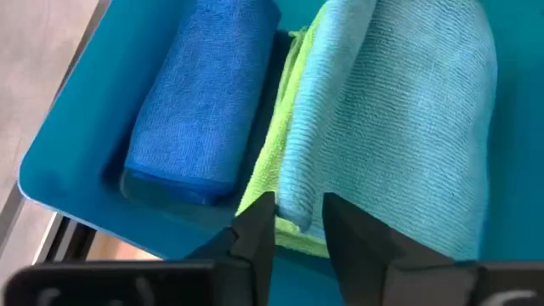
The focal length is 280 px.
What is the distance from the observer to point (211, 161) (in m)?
0.166

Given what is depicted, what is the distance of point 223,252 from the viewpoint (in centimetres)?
6.0

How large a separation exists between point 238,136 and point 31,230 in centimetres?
16.3

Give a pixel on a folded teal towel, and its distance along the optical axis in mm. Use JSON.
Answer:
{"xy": [399, 120], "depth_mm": 131}

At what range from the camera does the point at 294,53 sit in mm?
181

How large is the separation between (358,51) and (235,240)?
9.8 cm

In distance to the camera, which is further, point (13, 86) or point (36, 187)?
point (13, 86)

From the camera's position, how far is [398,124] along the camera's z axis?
131mm

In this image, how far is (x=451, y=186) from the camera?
0.127m

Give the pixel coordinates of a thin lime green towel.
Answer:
[276, 161]

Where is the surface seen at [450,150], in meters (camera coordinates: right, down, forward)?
(0.083, -0.002, 0.129)

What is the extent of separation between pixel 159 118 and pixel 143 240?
0.075m

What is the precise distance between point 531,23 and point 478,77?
1.84 inches

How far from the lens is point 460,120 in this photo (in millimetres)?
132

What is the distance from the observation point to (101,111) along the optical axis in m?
0.161

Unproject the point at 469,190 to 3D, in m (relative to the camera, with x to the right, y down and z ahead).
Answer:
(0.093, 0.017, 0.130)

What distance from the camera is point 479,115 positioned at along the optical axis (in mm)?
136

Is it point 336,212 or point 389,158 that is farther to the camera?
point 389,158

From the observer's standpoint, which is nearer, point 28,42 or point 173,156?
point 173,156

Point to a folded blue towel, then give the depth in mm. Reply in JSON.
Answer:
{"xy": [200, 102], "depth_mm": 173}
